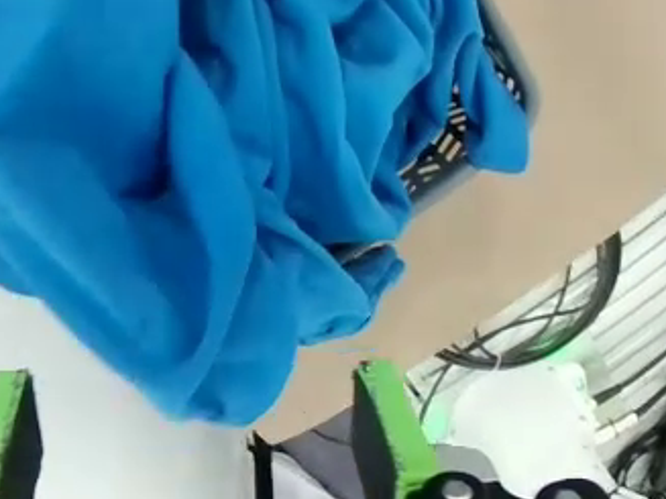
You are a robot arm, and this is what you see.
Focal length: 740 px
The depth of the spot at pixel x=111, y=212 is 21.2 cm.
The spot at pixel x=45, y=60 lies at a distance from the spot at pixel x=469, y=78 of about 22.1 cm.
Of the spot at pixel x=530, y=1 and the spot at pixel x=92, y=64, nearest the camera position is the spot at pixel x=92, y=64.
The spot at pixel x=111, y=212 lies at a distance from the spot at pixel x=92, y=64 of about 4.4 cm.
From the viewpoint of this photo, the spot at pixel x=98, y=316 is 19.9 cm away.
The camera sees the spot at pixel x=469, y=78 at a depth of 34.9 cm.
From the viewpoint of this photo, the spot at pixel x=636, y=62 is 50.5 cm away.
